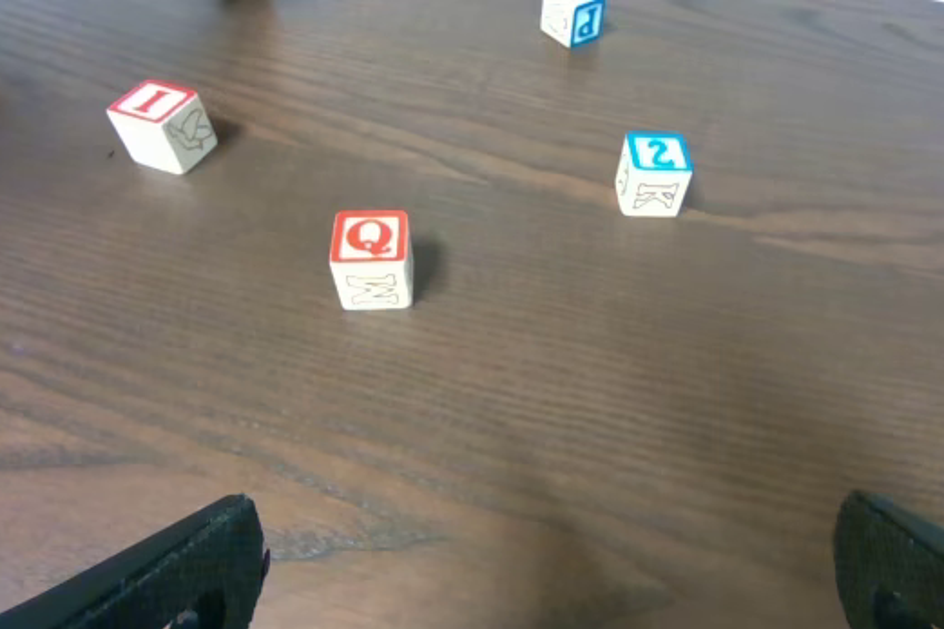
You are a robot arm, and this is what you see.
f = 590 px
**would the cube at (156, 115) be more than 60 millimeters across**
No

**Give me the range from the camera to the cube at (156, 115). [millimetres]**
Approx. 277 millimeters

